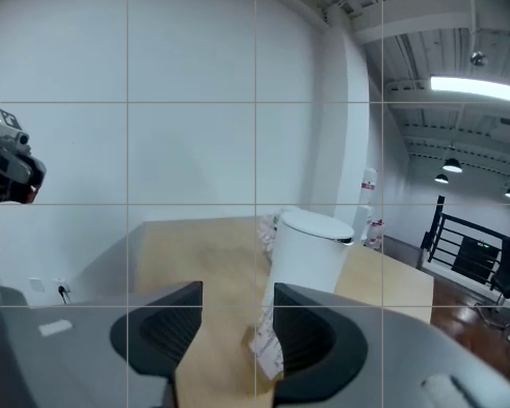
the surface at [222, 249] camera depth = 57.5 cm
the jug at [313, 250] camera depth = 23.2 cm
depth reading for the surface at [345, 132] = 108.9 cm
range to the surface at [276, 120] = 98.6 cm
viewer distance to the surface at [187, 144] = 72.2 cm
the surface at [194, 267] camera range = 44.4 cm
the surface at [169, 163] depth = 69.5 cm
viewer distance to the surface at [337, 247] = 22.4 cm
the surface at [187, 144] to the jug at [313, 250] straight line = 75.1 cm
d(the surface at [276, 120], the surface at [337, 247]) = 98.6 cm
